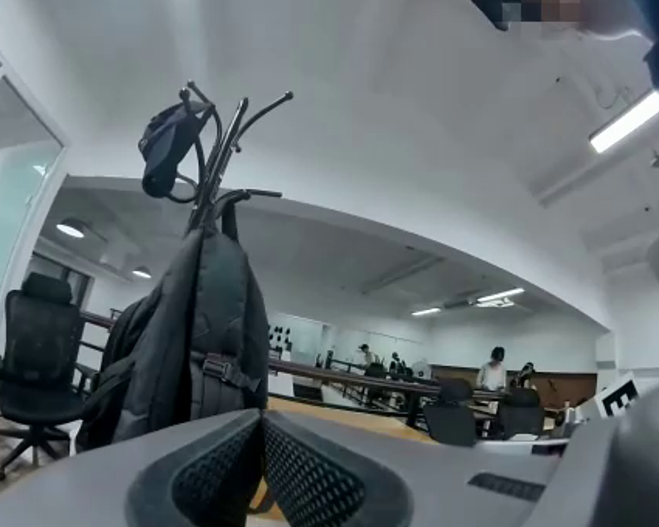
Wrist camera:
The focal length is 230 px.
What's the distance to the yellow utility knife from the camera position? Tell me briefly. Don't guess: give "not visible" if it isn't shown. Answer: not visible
